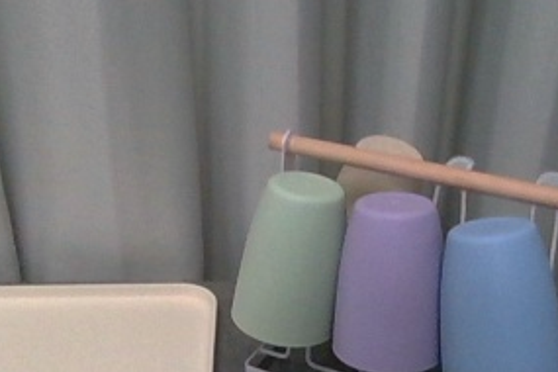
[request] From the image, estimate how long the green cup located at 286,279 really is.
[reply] 12.3 centimeters
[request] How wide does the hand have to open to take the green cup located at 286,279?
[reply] 6.8 centimeters
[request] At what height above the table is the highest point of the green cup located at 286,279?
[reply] 16.3 centimeters
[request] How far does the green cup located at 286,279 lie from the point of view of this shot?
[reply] 54.1 centimeters
